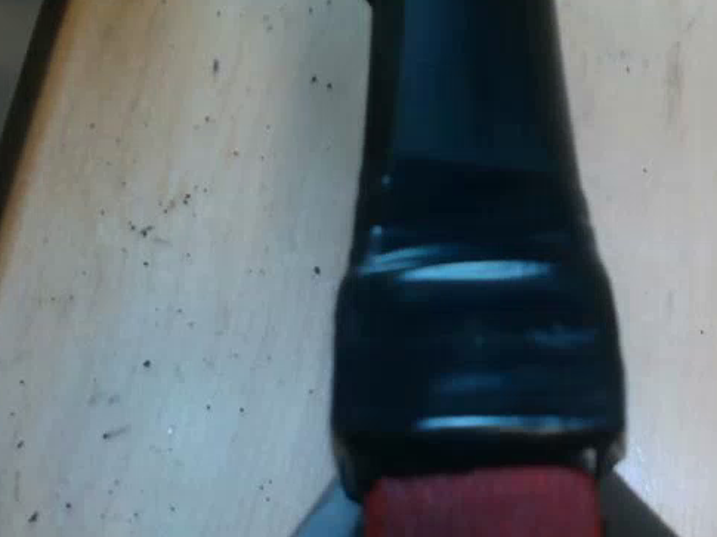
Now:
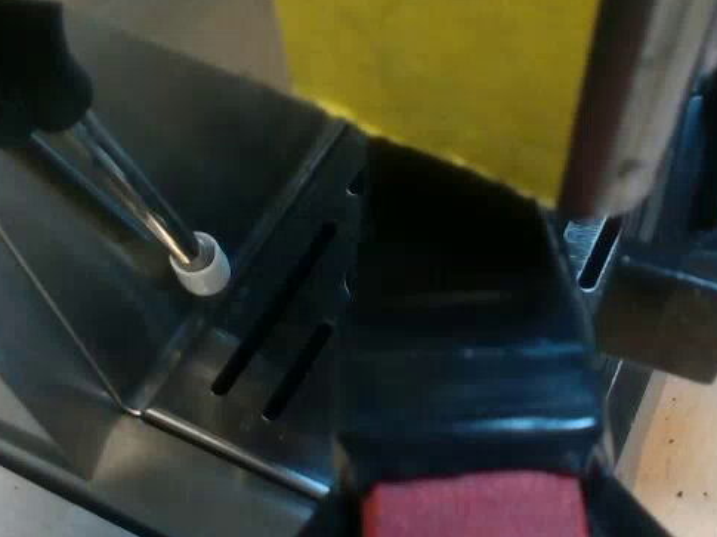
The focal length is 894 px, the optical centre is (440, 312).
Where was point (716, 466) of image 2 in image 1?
[82, 461]
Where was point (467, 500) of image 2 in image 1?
moved
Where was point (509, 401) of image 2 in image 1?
moved
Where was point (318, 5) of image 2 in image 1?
out of view
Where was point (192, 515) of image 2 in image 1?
out of view
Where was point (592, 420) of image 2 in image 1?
moved
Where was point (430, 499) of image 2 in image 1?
moved
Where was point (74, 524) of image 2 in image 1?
out of view
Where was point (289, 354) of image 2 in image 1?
out of view
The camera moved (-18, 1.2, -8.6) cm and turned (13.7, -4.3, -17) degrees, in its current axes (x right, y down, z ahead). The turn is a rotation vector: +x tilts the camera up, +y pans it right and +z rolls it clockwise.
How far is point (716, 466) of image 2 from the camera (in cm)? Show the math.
In image 1: (82, 461)
Lens distortion: small
With the camera's turn undone = (82, 461) rotated by (-13.7, 4.3, 17) degrees = (79, 575)
Shift in x = 79 - 716 = -637 px
Pixels from centre = 79 - 440 = -361 px
Depth = (focal length * move right - pixels from centre * move ahead) / shift = (894 * (-18) - (-361) * (-8.6)) / (-637) = (-16092 - 3104.6) / (-637) = -19196.6 / (-637) = 30.1 cm
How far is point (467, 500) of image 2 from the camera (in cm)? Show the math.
In image 1: it moved, so can't triangulate
Estimated depth ~ 8.7 cm
